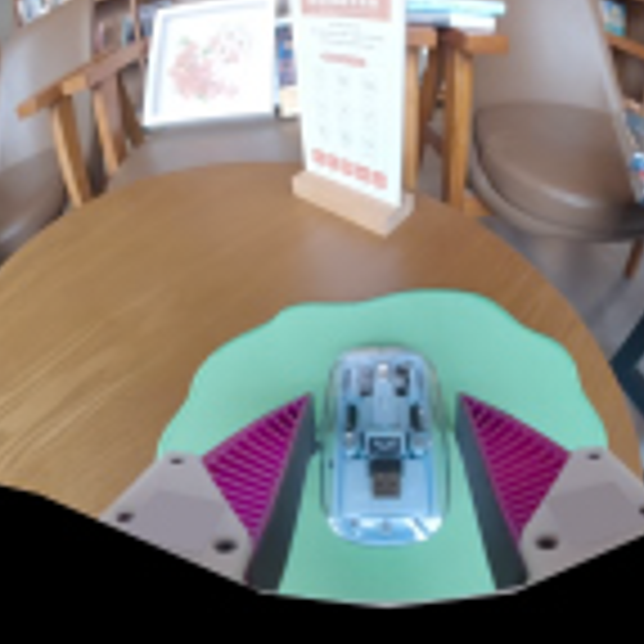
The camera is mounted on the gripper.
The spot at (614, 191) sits 0.478 meters from the camera.
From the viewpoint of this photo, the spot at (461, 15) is 0.423 meters away.
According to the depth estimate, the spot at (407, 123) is 0.586 meters from the camera.
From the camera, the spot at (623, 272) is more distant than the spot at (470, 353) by 0.709 meters.
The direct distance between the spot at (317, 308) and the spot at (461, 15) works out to 0.502 meters.
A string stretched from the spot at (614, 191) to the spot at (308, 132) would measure 0.509 meters.
